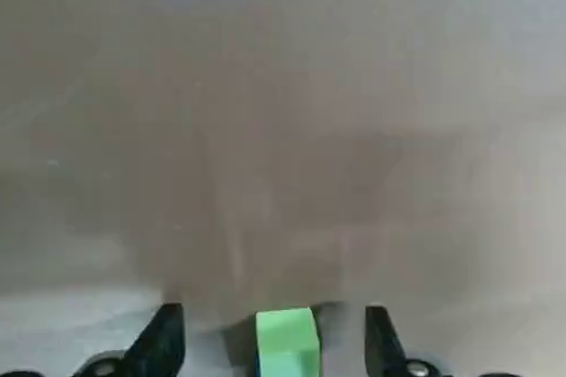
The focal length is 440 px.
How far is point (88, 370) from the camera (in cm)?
10.3
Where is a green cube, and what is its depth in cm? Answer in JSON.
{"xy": [288, 337], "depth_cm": 14.1}
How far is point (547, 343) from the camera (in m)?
0.18
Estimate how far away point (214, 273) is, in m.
0.14
